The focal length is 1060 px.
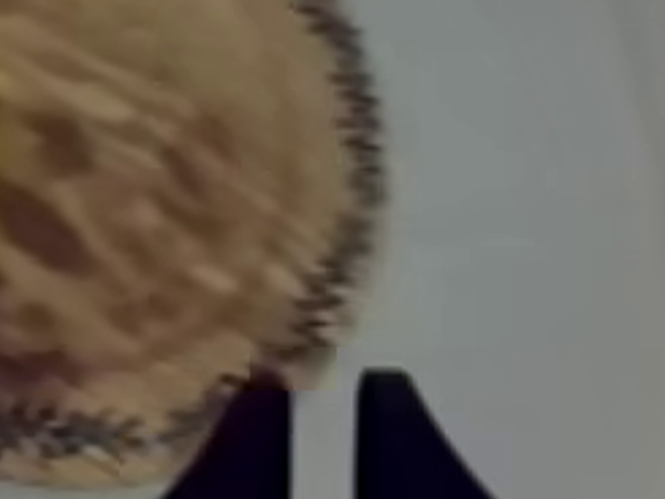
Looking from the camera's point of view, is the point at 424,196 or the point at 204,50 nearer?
the point at 204,50

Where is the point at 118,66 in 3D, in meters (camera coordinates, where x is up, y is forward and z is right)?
(0.078, 0.443, -0.092)

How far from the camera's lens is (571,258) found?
1.888 ft

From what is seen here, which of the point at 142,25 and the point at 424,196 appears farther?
the point at 424,196

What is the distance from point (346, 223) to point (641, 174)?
0.730 feet

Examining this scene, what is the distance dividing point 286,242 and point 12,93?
13.8 cm

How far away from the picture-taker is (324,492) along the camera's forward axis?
47.0 cm

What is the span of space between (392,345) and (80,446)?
0.538ft

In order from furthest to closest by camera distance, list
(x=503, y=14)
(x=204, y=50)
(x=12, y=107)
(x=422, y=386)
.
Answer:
(x=503, y=14)
(x=422, y=386)
(x=204, y=50)
(x=12, y=107)

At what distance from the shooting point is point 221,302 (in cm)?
45.2

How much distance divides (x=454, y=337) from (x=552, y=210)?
100 millimetres

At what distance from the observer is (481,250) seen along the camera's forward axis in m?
0.540

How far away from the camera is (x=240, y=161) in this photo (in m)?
0.467

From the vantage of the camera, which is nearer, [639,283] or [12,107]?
[12,107]

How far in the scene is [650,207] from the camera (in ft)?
2.017

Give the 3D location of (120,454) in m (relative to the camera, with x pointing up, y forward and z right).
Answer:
(-0.083, 0.414, -0.085)

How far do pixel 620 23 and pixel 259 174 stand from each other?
27.7 cm

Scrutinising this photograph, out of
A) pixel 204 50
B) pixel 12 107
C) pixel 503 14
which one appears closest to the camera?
pixel 12 107

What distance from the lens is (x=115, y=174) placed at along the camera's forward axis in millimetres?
437

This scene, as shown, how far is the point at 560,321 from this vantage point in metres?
0.564

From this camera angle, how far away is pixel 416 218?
1.709 feet

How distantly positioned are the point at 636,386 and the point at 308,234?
237 mm

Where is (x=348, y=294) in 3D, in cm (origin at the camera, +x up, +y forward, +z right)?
(-2.0, 48.1, 0.7)
